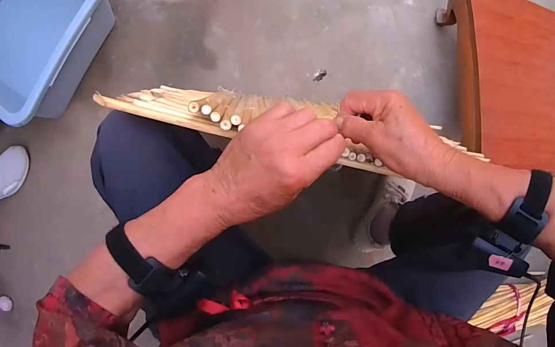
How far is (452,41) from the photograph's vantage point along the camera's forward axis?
0.850 metres

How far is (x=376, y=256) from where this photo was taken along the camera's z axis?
80.3 cm

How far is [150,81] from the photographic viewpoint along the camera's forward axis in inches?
30.66

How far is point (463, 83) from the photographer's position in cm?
70.8

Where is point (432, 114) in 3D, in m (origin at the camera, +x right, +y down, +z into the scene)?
(0.396, -0.140, 0.826)

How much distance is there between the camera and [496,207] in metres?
0.249

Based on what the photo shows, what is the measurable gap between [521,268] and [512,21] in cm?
70.5

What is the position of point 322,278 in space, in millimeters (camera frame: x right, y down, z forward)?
(50, 123, 395)

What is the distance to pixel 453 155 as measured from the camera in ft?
0.876

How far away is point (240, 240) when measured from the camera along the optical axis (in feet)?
1.637

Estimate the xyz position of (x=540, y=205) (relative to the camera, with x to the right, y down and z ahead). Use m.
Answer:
(0.210, 0.037, 0.226)

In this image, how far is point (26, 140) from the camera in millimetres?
733

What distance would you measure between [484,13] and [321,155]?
0.668 metres

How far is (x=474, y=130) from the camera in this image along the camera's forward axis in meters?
0.659
